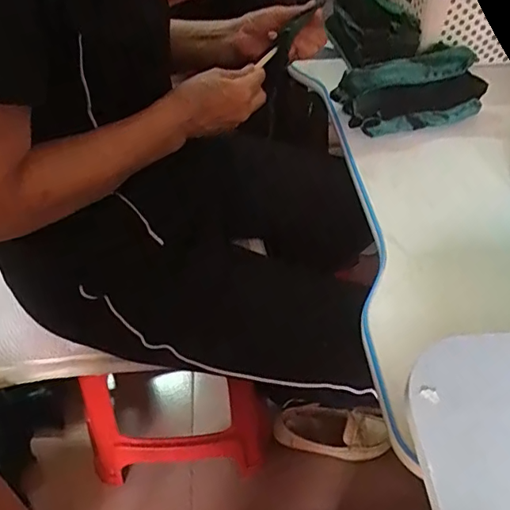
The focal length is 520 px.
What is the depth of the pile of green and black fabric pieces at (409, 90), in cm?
66.8
